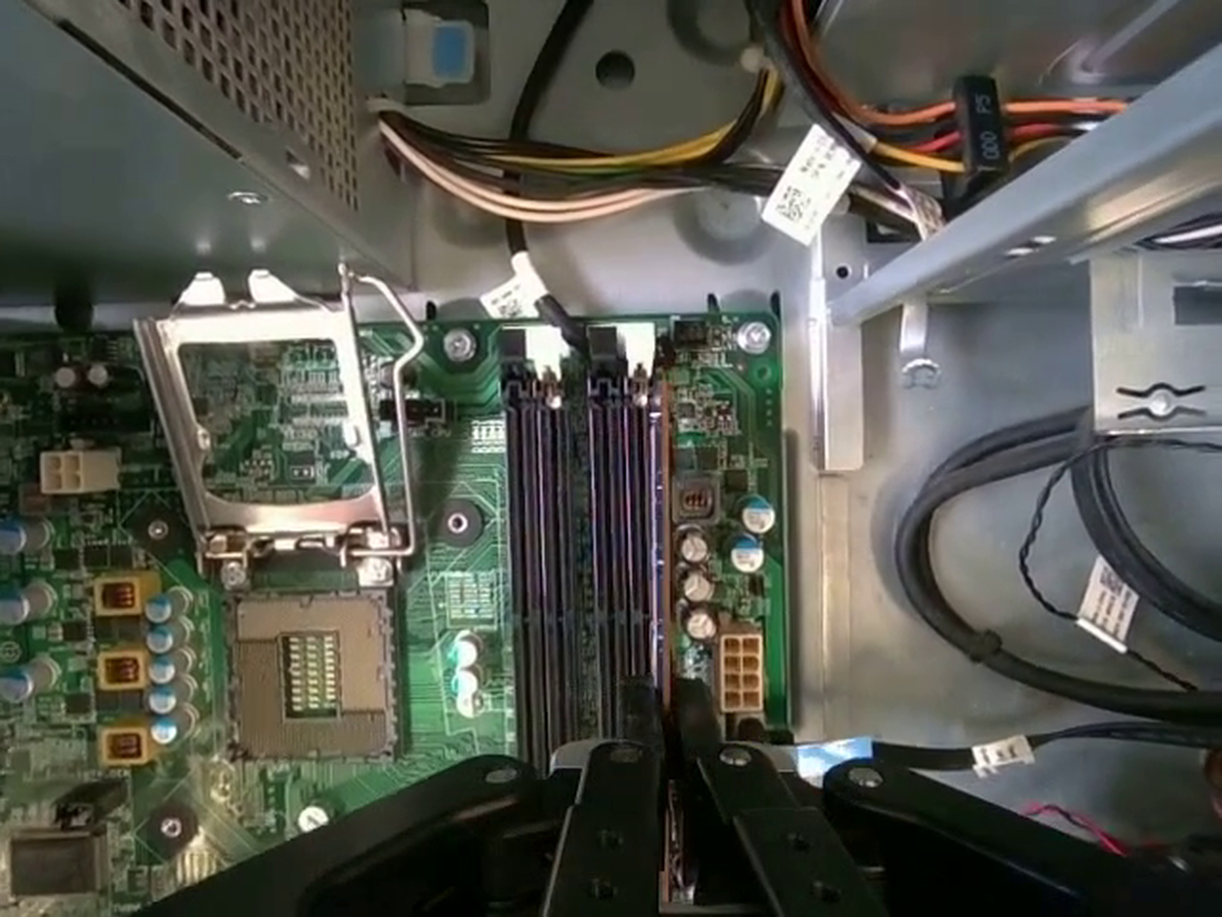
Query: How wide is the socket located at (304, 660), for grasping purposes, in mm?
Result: 39mm
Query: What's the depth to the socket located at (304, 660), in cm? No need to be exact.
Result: 19cm
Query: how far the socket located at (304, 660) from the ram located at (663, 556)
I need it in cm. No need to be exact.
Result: 9cm
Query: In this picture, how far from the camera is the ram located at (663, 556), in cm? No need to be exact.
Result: 18cm
